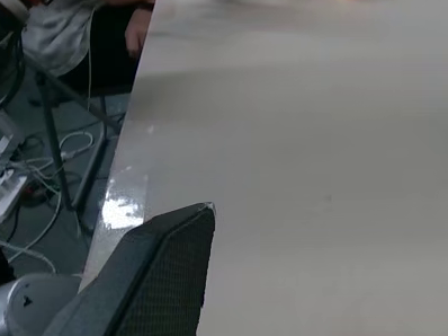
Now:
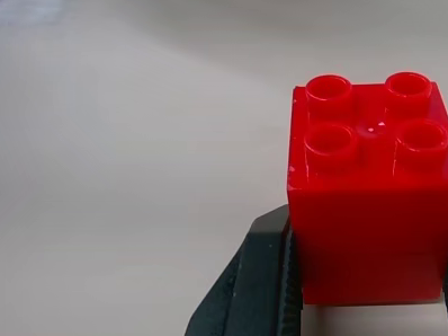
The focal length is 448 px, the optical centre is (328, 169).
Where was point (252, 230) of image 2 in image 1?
on the gripper
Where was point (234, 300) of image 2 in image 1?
on the gripper
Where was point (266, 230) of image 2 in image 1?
on the gripper
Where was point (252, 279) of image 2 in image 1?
on the gripper
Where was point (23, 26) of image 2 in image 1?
hidden
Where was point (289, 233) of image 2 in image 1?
on the gripper
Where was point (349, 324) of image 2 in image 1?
out of view
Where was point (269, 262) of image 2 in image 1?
on the gripper
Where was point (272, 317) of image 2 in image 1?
on the gripper
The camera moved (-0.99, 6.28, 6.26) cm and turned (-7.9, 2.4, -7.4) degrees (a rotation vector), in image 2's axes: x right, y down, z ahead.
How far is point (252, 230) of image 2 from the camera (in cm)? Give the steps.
In image 1: it moves with the camera, so can't triangulate
Depth by eye: about 8.0 cm
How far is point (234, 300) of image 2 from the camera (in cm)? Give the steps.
In image 1: it moves with the camera, so can't triangulate
Depth by eye: about 6.5 cm
